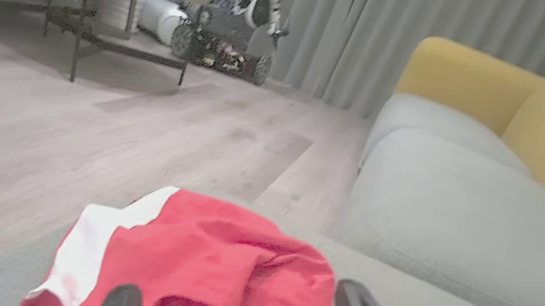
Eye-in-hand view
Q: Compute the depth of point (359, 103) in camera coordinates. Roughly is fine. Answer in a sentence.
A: The camera is separated from point (359, 103) by 390 cm.
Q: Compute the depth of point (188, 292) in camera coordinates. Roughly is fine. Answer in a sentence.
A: The camera is separated from point (188, 292) by 26 cm.
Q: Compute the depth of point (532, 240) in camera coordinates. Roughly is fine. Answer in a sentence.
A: The camera is separated from point (532, 240) by 85 cm.
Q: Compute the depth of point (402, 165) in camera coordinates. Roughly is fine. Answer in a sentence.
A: The camera is separated from point (402, 165) by 111 cm.
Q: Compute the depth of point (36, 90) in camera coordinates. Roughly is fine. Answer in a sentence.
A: The camera is separated from point (36, 90) by 178 cm.
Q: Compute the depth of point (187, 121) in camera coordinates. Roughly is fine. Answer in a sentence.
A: The camera is separated from point (187, 121) by 209 cm.
